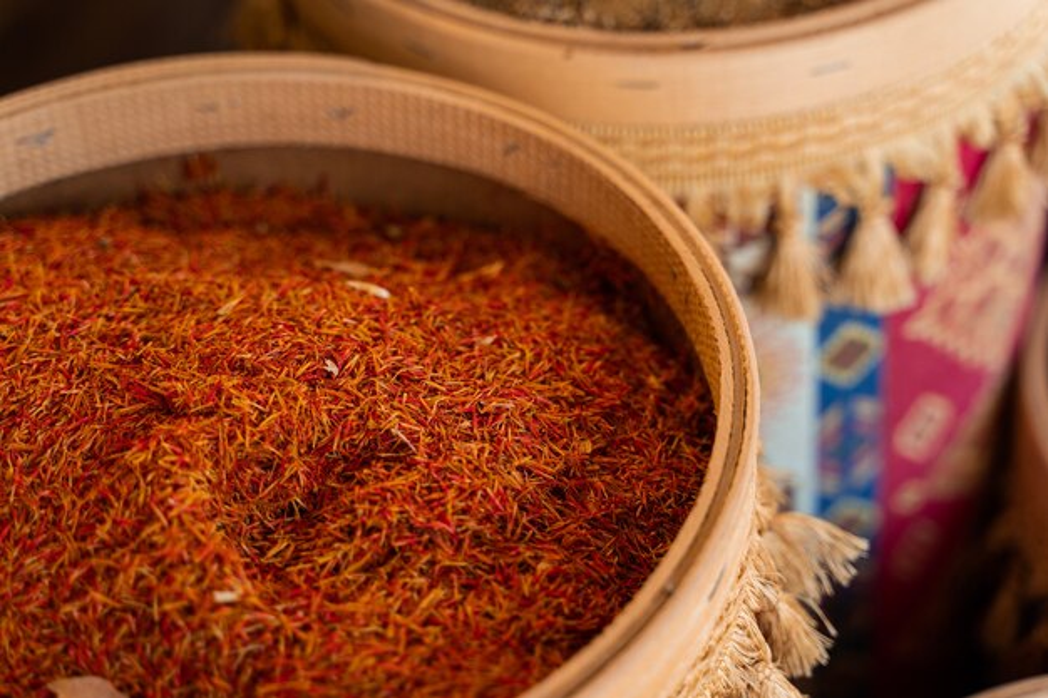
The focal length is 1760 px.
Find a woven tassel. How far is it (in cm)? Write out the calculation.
Pixel: (791, 268)
Endpoints: (789, 193), (792, 318)
Size in pixels = √((792 − 789)² + (318 − 193)²) = 125 px
Physical size ≈ 6.0 cm
Distance = focal length × physical size ÷ size in pixels = 1760 × 6.0 ÷ 125 = 84.5 cm
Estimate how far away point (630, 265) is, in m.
0.773
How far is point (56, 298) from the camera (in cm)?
72.8
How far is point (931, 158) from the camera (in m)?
0.831
